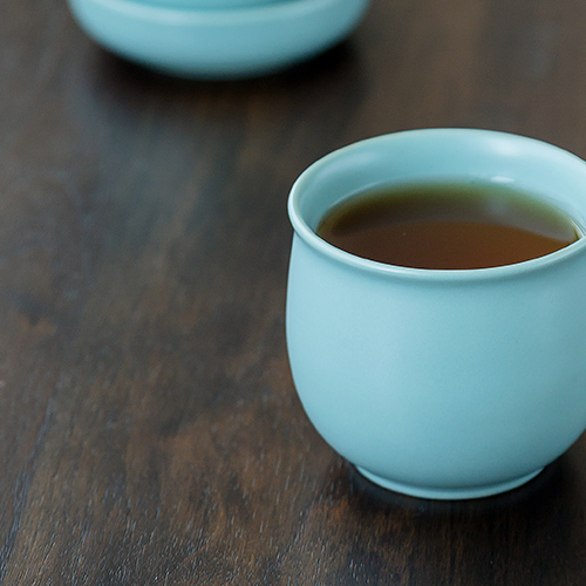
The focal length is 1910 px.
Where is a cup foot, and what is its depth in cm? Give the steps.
Pixel: (449, 491)
Opposite edges: (360, 472), (543, 470)
Apparent size = sqrt((543 - 360)^2 + (472 - 470)^2) = 183 px
True size ≈ 4.6 cm
Depth = focal length * true size / apparent size = 1910 * 4.6 / 183 = 48.0 cm
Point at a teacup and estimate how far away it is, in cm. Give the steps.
Pixel: (451, 326)
Opposite edges: (437, 495), (469, 129)
Apparent size = sqrt((469 - 437)^2 + (495 - 129)^2) = 367 px
True size ≈ 8.8 cm
Depth = focal length * true size / apparent size = 1910 * 8.8 / 367 = 45.8 cm
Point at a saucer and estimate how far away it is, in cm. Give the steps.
Pixel: (219, 26)
Opposite edges: (74, 14), (362, 14)
Apparent size = 362 - 74 = 288 px
True size ≈ 10.0 cm
Depth = focal length * true size / apparent size = 1910 * 10.0 / 288 = 66.3 cm
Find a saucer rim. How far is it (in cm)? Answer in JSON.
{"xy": [226, 14], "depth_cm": 64.7}
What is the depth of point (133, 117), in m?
0.651
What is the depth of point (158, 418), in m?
0.513
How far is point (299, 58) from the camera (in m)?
0.667
